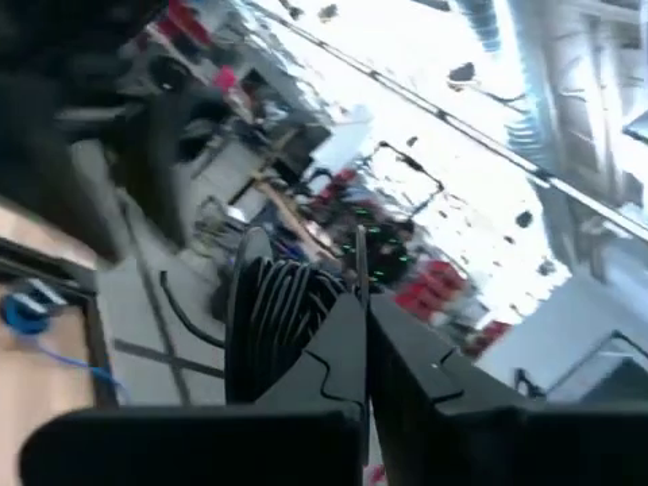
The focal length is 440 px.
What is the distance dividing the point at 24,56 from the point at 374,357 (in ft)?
0.685

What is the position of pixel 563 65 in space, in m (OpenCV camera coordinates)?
(1.758, -1.304, 3.185)

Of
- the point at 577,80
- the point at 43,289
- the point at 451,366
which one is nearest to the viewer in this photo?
the point at 451,366

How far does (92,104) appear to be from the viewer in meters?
0.218

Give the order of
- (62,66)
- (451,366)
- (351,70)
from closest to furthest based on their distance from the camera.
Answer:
1. (451,366)
2. (62,66)
3. (351,70)

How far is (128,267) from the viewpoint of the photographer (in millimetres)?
2473

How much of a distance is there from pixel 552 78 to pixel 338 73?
2.043 m

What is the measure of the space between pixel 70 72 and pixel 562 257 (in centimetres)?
482.2

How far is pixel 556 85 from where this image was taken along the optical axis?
3.379m

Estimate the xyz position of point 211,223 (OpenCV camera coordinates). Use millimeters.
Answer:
(-978, -170, 3756)

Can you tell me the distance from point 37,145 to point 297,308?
0.136 m

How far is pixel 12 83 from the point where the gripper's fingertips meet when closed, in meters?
0.168

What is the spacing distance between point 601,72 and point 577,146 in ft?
3.020

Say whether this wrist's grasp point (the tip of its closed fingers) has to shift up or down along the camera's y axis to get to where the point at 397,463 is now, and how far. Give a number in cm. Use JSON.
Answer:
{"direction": "down", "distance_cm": 1.9}

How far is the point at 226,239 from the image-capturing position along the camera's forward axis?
3746 millimetres

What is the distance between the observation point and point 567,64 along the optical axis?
3153mm

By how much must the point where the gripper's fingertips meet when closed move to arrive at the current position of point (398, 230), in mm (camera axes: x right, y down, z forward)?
(635, -130, 3668)

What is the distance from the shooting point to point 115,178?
0.230m

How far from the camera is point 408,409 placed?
6.6 centimetres

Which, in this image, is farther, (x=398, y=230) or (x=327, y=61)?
(x=327, y=61)

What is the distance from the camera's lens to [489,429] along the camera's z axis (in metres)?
0.042

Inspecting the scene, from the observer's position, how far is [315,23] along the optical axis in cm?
455.5

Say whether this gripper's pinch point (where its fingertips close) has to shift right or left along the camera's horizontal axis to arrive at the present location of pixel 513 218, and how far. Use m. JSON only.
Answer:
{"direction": "right", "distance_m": 1.869}

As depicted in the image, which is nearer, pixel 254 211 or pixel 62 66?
pixel 62 66

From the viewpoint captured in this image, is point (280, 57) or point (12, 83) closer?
point (12, 83)

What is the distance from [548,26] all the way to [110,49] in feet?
11.741

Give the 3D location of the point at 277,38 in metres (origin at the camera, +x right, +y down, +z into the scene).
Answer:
(-0.502, -2.196, 4.633)
